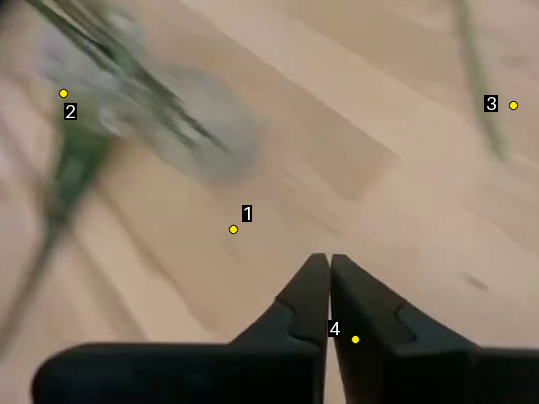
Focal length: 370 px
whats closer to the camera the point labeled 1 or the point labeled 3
point labeled 3

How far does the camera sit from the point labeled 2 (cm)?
41.6

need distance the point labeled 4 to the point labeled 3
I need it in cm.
23.3

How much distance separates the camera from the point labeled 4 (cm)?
7.4

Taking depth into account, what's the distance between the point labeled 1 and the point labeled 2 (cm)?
27.3

